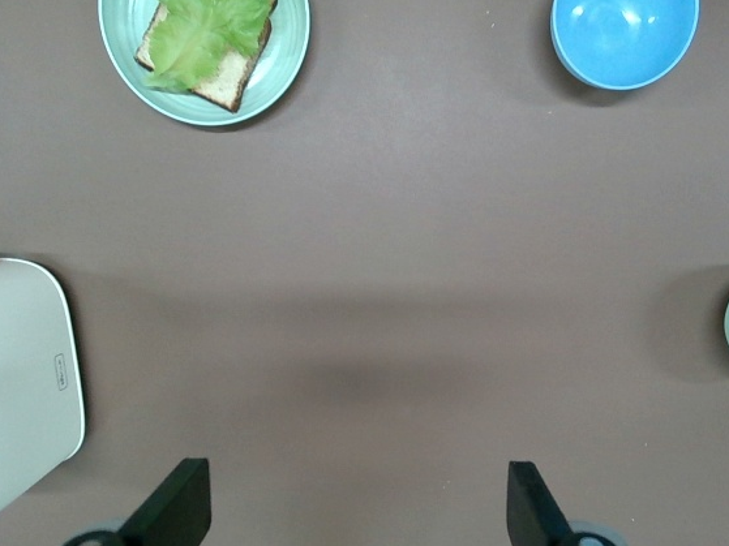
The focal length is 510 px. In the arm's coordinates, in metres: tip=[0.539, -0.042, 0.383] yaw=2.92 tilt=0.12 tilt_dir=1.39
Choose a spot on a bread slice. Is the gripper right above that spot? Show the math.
Bread slice: pixel (224, 86)
Going straight down, the gripper lands at: (381, 266)
Error right in the picture ≈ -0.147 m
Error up in the picture ≈ 0.185 m
Picture right, in the arm's axes = (cos(yaw), sin(yaw)) = (cos(2.92), sin(2.92)) = (-0.976, 0.220)
Picture up, in the arm's axes = (-sin(yaw), cos(yaw)) = (-0.220, -0.976)
Move = error right × picture right + error up × picture up = -0.147 × (-0.976, 0.220) + 0.185 × (-0.220, -0.976) = (0.103, -0.213) m
Target = tip + move = (0.539, -0.042) + (0.103, -0.213) = (0.642, -0.255) m
Distance to move = √(0.103² + (-0.213)²) = 0.237 m
Lined up (within 0.02 m)? 0.237 ≥ 0.02, so no
